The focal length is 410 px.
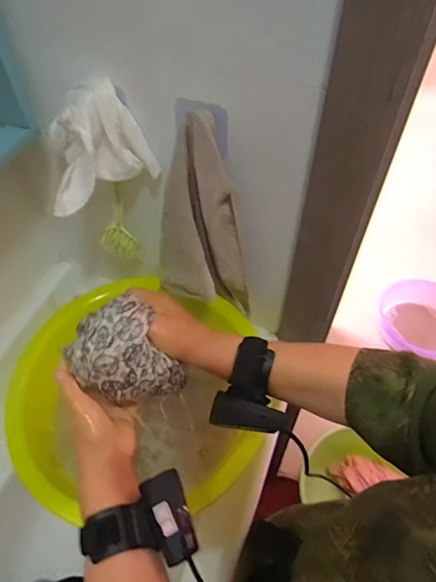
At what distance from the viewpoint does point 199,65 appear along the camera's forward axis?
1.307 ft

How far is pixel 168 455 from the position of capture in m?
0.555

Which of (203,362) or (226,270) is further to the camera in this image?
(226,270)

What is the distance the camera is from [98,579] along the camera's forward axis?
1.033ft

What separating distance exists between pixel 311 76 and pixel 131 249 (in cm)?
31.6

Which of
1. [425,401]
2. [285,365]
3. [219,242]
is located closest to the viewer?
[425,401]

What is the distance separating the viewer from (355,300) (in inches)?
86.14

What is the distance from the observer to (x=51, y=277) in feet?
2.233

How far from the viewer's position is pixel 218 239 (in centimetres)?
50.2

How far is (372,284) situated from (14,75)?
199.9 cm

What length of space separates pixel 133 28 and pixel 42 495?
1.683 feet

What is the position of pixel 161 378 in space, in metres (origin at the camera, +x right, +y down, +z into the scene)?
(-0.054, 0.084, 0.390)

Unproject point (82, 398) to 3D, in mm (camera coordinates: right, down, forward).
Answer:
(-127, 100, 376)

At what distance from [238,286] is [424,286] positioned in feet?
4.128

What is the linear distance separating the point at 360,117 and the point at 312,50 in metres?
0.070

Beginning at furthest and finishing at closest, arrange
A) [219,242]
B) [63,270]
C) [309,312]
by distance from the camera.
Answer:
[63,270] > [309,312] > [219,242]

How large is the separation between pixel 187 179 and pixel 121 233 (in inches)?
6.15

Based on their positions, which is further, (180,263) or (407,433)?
(180,263)

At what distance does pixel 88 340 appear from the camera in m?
0.382

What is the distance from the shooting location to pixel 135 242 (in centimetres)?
56.3

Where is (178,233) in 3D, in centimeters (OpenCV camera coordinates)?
(-4.7, -6.8, 48.3)

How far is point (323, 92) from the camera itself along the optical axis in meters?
0.366

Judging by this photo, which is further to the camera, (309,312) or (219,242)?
(309,312)
